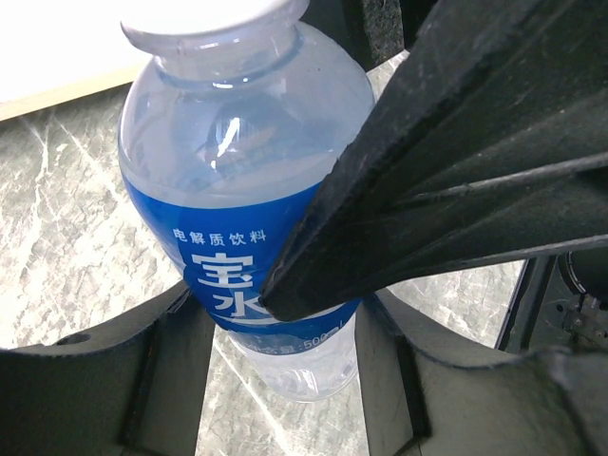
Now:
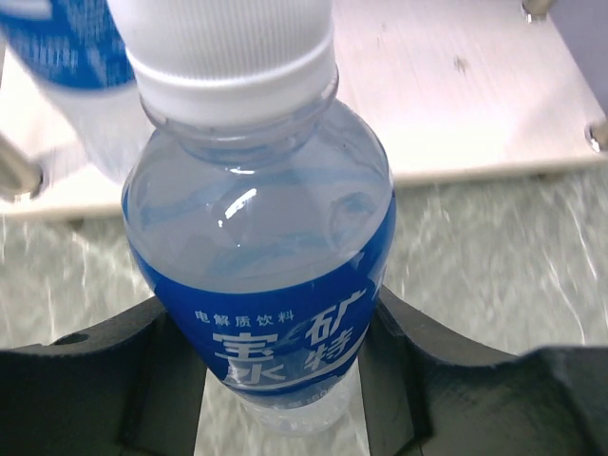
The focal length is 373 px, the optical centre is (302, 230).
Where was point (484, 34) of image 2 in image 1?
out of view
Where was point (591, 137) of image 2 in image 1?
out of view
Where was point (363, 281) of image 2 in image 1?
on the gripper
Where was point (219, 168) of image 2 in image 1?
moved
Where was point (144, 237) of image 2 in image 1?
moved
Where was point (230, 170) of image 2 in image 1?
moved
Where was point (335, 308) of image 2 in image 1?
moved
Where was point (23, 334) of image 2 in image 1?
out of view
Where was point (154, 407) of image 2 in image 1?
on the gripper
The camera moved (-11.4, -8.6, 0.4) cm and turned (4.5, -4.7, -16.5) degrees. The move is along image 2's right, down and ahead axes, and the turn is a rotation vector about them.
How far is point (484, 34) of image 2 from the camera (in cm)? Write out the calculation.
Match in image 1: out of view, so can't triangulate
Estimated depth ≈ 36.1 cm
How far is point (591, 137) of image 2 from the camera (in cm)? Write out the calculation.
Match in image 1: out of view, so can't triangulate
Estimated depth ≈ 32.8 cm
